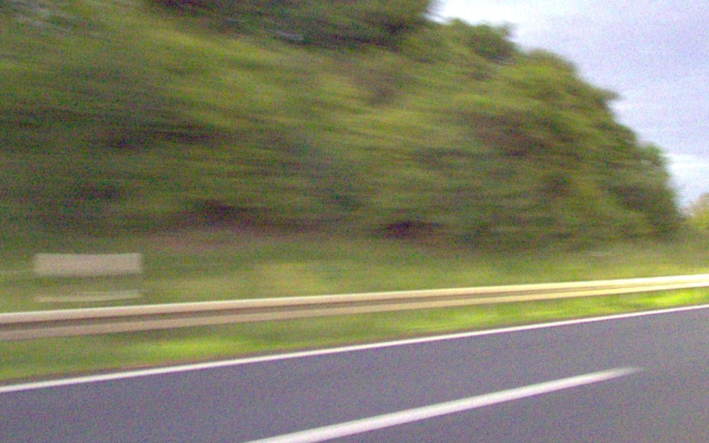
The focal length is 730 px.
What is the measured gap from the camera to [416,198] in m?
19.8

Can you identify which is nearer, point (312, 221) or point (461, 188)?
point (312, 221)

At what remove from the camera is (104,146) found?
15510 mm

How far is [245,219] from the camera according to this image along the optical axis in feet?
57.9

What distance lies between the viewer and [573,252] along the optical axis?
78.1 ft

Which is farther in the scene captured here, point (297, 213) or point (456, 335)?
point (297, 213)

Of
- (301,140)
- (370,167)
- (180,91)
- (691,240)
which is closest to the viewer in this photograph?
(180,91)

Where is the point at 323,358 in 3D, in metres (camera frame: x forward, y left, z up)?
(9.23, 0.40, -1.69)

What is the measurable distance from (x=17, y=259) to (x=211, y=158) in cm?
499

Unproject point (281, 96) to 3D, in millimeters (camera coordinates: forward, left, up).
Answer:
(19839, 2006, 3274)

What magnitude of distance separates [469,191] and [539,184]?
286cm

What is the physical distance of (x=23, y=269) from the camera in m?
12.4

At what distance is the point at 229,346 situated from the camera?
9966 mm

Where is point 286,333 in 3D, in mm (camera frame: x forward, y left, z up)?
(11788, 1103, -1761)

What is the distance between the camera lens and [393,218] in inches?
799

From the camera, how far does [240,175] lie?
16641 millimetres

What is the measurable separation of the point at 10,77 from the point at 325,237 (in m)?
8.02

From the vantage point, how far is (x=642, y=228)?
28.5m

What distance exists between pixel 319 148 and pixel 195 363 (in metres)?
9.80

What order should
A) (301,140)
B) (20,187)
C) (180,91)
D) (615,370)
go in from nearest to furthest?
(615,370) < (20,187) < (180,91) < (301,140)

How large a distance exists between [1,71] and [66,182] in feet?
7.64

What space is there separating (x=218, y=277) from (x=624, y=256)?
16.0m

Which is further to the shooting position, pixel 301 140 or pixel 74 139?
pixel 301 140
